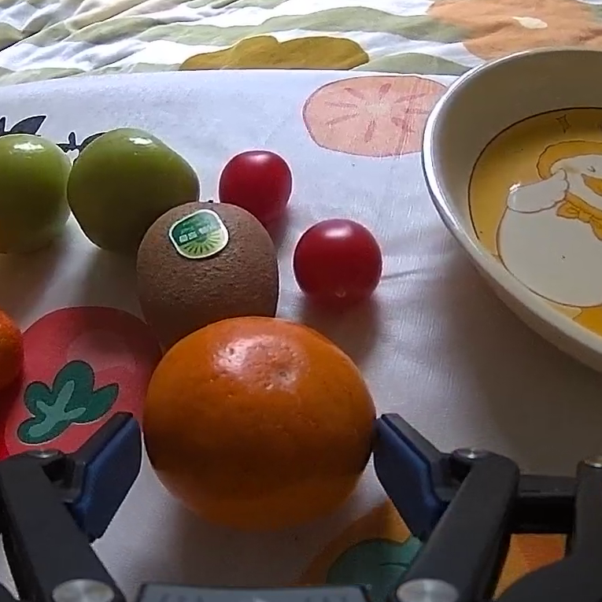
### In terms of the image's left and right, which way does the orange seen at (256, 419) go to reach the cream bowl seen at (519, 88)?
(A) left
(B) right
(B)

### If the robot picked up the cream bowl seen at (519, 88), which way would it have to carry it in the image to reach the orange seen at (256, 419), down or up?
(A) up
(B) down
(B)

### The cream bowl seen at (519, 88) is staying where it is; to get the orange seen at (256, 419) there, must it go farther from the camera or closer to it?
(A) farther
(B) closer
(A)

